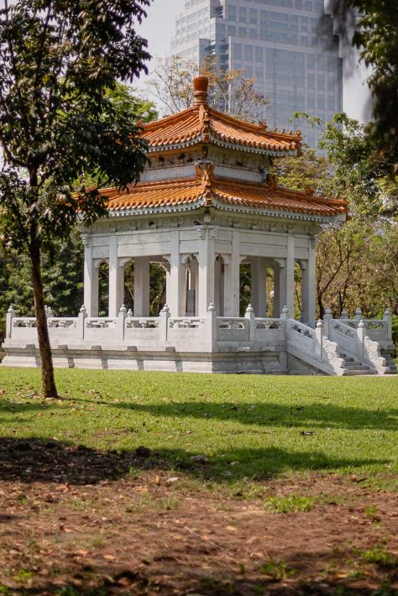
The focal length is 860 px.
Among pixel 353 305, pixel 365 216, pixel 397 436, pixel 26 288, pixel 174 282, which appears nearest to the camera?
pixel 397 436

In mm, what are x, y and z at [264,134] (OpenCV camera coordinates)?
(2286, -5738, 30001)

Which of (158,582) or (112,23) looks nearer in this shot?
(158,582)

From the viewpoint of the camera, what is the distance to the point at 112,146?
14813 mm

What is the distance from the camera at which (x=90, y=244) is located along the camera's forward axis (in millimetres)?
29556

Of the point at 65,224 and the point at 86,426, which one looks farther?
the point at 65,224

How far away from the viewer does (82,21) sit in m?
14.4

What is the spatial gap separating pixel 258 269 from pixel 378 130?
25.5 metres

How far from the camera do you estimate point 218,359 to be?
80.2ft

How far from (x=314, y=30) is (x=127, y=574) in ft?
12.5

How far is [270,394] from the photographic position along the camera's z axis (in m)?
16.4

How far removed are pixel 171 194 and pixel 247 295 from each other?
15.8 m

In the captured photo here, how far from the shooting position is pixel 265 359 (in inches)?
1000

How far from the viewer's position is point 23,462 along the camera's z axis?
9.19m

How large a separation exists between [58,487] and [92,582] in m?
2.70

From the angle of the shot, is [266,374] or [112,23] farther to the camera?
[266,374]

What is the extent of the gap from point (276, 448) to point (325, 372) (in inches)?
594

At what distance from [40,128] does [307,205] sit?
1556cm

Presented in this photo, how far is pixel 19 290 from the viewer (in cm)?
4148

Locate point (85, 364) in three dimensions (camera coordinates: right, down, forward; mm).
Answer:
(-3613, 2114, 27477)

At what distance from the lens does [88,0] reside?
14092 millimetres

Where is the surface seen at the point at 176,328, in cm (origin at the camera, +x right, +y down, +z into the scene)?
(-65, 89, 2519)

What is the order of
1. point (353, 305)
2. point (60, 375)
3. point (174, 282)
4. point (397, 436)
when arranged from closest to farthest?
1. point (397, 436)
2. point (60, 375)
3. point (174, 282)
4. point (353, 305)
